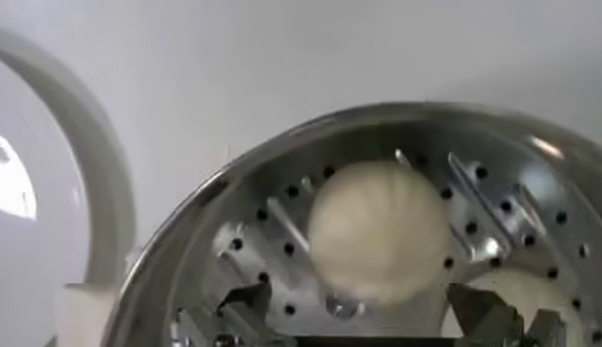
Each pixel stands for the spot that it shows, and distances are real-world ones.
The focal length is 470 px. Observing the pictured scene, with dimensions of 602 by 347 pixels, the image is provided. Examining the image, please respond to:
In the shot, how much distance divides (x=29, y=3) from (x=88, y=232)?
0.656 ft

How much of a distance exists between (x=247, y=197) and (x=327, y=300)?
78 mm

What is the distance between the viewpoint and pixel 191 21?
0.404 metres

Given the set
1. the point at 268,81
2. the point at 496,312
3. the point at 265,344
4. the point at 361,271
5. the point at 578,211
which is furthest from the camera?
the point at 268,81

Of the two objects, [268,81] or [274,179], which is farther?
[268,81]

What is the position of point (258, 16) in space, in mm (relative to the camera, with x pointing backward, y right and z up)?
(-400, -35, 133)

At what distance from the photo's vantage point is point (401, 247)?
0.222 m

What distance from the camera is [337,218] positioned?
9.00 inches

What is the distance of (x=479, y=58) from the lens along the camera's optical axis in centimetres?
39.0

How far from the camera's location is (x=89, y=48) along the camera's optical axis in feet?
1.355

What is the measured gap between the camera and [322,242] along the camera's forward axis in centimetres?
23.2

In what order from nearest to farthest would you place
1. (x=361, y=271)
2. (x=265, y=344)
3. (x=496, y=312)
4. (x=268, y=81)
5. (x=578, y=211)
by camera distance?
1. (x=265, y=344)
2. (x=496, y=312)
3. (x=361, y=271)
4. (x=578, y=211)
5. (x=268, y=81)

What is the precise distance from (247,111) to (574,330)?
0.297m

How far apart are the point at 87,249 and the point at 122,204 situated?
48 millimetres

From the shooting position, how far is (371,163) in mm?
244

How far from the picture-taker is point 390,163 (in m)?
0.244

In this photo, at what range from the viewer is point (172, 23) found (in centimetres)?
40.5

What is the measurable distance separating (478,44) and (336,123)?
25.5 cm

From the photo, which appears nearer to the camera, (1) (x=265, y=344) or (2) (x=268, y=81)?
(1) (x=265, y=344)

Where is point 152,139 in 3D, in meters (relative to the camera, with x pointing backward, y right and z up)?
(-0.419, -0.129, 0.030)

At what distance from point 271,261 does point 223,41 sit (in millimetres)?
215

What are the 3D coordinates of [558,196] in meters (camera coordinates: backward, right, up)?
(-0.254, 0.148, -0.013)

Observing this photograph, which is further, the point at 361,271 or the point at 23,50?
the point at 23,50
